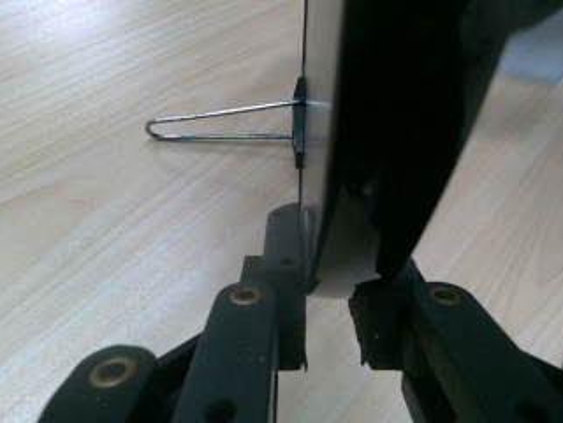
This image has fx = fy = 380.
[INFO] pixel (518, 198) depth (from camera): 21 centimeters
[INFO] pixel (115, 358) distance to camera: 6 centimeters
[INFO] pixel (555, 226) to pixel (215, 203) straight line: 18 centimeters
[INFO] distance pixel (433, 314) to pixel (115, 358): 5 centimeters
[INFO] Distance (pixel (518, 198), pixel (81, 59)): 24 centimeters
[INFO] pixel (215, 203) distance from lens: 17 centimeters
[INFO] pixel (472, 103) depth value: 4 centimeters
